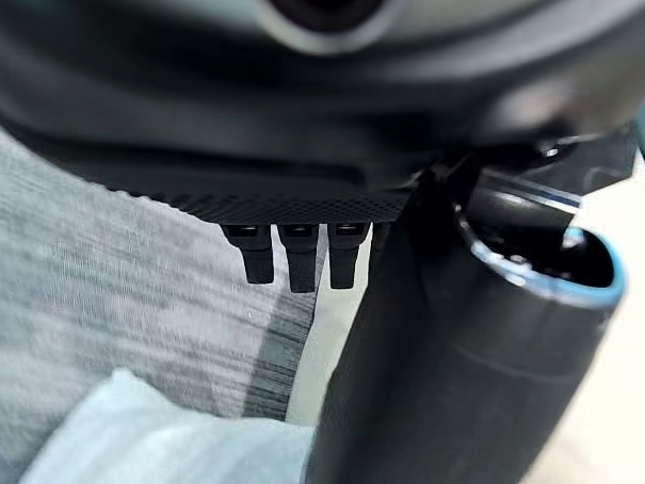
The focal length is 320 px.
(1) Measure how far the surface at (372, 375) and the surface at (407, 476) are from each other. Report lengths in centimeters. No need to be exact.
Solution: About 2 centimeters
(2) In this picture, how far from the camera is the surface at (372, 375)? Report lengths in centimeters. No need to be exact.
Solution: About 6 centimeters
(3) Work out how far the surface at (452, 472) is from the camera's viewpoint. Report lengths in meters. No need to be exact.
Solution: About 0.06 meters
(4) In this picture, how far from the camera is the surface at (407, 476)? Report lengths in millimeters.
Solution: About 63 millimeters
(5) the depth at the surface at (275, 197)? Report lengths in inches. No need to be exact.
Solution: About 3 inches
